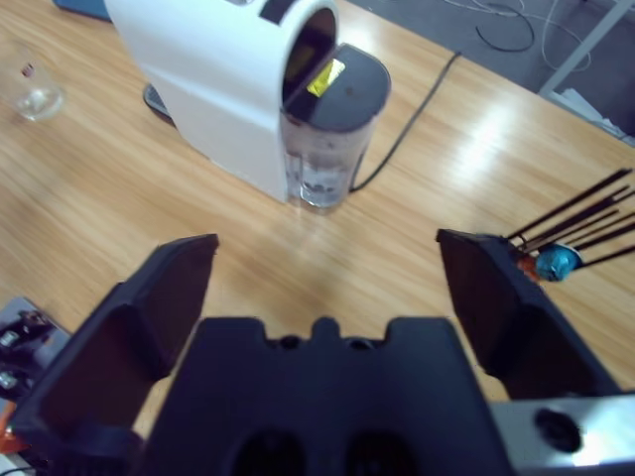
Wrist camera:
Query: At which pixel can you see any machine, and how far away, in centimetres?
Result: (223,79), 25.4 cm
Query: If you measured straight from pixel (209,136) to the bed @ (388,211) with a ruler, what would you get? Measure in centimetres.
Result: I can't find the bed in this picture.
